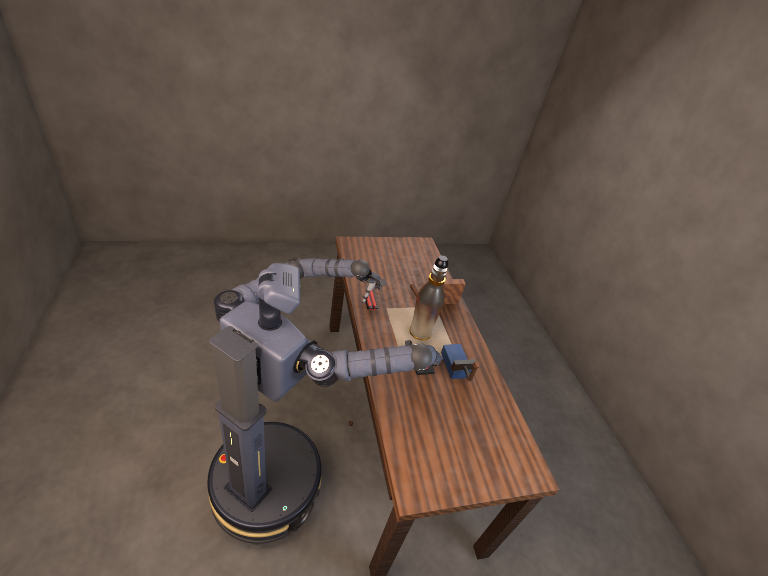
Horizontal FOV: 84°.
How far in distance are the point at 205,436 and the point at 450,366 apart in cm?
146.4

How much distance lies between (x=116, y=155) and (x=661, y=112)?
3607 mm

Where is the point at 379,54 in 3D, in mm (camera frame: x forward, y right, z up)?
(3040, -32, 1654)

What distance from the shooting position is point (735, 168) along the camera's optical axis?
210.7 centimetres

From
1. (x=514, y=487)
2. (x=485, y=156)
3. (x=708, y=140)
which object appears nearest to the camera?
(x=514, y=487)

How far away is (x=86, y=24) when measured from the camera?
8.485 feet

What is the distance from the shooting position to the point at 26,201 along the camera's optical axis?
268.8cm

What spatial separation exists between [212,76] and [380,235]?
1.883 meters

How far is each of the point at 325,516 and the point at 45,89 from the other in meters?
3.134

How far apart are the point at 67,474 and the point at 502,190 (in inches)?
149.19

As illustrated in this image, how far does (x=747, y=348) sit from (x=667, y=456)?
0.818 m

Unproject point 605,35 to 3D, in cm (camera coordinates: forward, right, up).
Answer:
(288.6, 148.9, 169.7)

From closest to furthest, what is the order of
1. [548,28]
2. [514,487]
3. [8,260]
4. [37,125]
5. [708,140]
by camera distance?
[514,487] < [708,140] < [8,260] < [37,125] < [548,28]

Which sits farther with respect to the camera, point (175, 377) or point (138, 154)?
point (138, 154)

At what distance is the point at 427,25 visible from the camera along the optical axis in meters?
2.983

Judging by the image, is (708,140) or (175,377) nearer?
(708,140)

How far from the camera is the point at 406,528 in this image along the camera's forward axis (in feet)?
5.370

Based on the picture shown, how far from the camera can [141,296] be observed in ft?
10.313

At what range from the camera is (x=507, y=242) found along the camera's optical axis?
4106mm

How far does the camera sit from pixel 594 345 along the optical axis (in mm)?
3039

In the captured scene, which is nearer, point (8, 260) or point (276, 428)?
point (276, 428)

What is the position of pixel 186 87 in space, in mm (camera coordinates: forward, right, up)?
(2921, -1344, 1364)

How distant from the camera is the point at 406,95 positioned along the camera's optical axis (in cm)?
327.1
